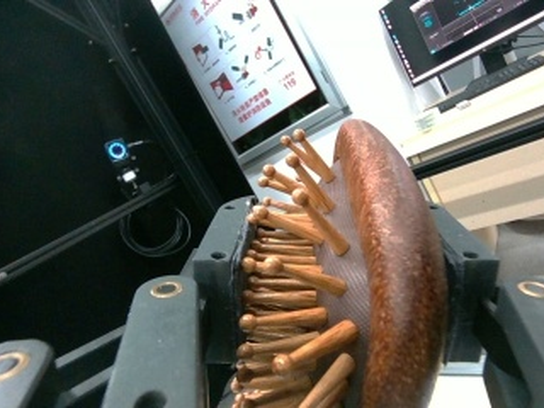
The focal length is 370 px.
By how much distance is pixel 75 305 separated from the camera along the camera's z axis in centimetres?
123.9

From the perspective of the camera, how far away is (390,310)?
63mm

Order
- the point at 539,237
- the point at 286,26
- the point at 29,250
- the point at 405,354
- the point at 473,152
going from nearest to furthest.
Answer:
the point at 405,354 → the point at 473,152 → the point at 29,250 → the point at 286,26 → the point at 539,237

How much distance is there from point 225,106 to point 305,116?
0.384 m

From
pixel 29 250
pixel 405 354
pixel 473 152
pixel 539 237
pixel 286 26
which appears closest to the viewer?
pixel 405 354

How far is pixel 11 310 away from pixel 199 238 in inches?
25.84

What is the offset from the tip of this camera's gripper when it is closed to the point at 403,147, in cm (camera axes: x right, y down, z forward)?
(45.2, -20.8, 116.9)

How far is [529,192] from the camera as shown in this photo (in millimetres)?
1157

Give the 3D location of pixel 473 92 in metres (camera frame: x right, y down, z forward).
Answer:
(0.732, -0.404, 1.290)

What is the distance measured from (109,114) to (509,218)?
1499 millimetres

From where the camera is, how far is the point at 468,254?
8.0cm

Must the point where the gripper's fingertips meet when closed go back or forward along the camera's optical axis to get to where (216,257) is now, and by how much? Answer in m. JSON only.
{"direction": "back", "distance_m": 0.026}

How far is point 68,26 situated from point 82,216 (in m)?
0.703

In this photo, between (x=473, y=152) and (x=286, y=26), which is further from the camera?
(x=286, y=26)

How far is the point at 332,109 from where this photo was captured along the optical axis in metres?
1.356

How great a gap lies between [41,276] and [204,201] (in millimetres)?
598

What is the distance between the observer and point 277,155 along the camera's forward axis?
1586 millimetres

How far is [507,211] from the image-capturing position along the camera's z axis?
4.013 feet

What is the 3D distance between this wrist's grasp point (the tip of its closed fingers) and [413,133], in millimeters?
1299

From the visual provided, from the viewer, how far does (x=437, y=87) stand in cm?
177.8

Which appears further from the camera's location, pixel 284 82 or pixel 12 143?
pixel 284 82

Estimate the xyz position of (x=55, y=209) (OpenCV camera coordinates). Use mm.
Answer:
(-707, 19, 1251)

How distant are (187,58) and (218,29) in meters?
0.215

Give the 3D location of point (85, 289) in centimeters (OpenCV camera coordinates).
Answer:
(-62.0, 28.8, 127.2)

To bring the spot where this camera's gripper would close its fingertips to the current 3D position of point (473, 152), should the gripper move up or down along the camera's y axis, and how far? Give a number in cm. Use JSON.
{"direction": "up", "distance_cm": 13.6}

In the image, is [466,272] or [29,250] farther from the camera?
[29,250]

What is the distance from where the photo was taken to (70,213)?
127.9 centimetres
